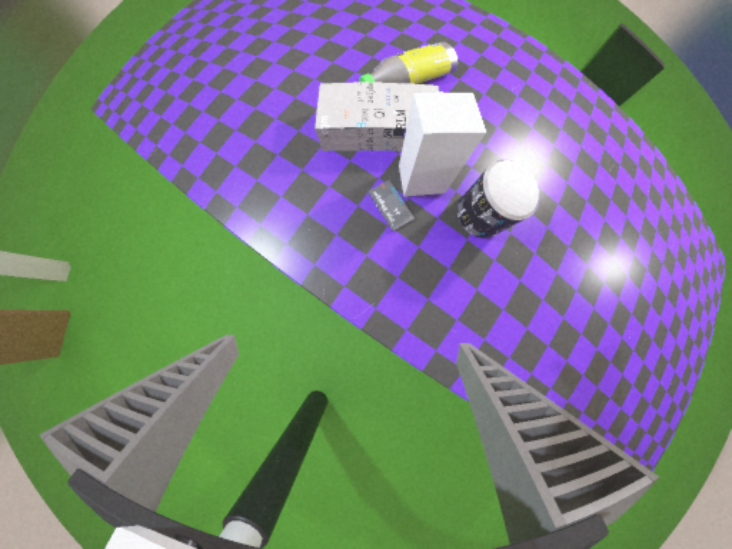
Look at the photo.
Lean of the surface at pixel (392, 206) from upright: 90 deg
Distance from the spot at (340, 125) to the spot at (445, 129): 0.164 m
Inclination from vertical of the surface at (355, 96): 90 deg
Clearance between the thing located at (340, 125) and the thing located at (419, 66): 0.013 m
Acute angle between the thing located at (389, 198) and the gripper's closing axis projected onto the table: 58 deg
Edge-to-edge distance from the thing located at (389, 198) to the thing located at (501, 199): 0.064 m
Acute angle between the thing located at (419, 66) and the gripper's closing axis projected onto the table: 31 deg
